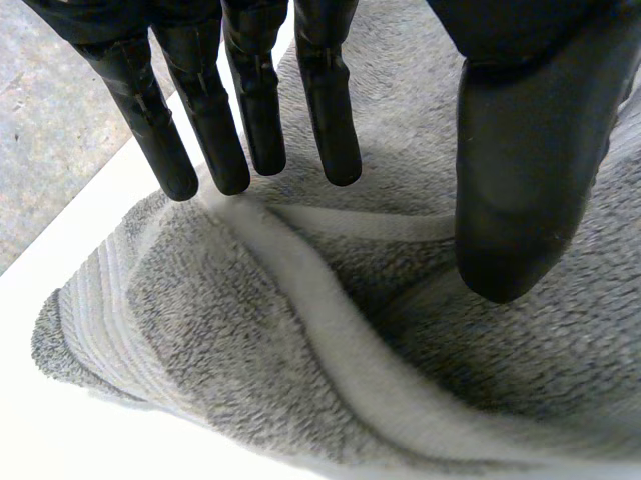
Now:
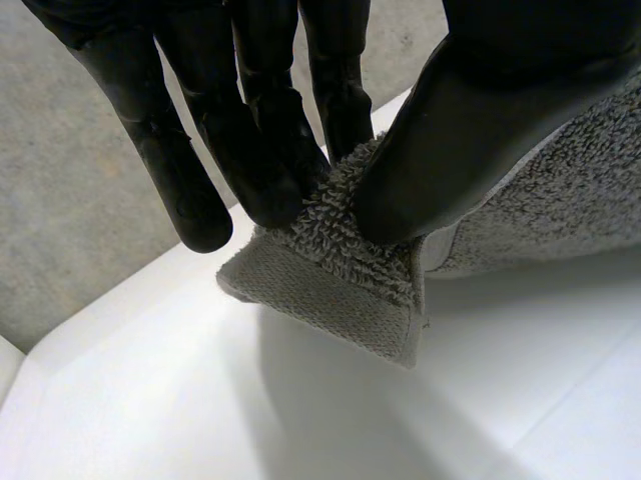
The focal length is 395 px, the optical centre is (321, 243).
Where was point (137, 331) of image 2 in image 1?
[6, 328]
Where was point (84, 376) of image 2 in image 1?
out of view
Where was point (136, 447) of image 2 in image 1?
[23, 419]
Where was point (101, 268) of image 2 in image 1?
out of view
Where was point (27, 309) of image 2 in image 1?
out of view
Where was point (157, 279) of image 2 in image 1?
[20, 276]
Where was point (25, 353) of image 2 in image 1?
out of view
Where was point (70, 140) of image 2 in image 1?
out of view
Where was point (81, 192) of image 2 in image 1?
out of view
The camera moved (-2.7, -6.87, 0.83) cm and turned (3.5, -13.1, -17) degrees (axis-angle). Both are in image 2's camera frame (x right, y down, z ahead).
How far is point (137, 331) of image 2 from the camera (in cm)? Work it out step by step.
In image 1: (6, 328)
Lens distortion: small
With the camera's turn undone = (6, 328) rotated by (-3.5, 13.1, 17) degrees = (118, 268)
Parallax in y = 268 - 331 = -63 px
Pixels from centre = 268 - 243 = 25 px
Depth = (focal length * move down - pixels from centre * move ahead) / parallax = (395 * (-6.87) - 25 * 0.83) / (-63) = (-2713.65 - 20.75) / (-63) = -2734.4 / (-63) = 43.4 cm
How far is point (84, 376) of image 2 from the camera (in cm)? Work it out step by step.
In image 1: out of view, so can't triangulate
Depth by eye ≈ 40.7 cm
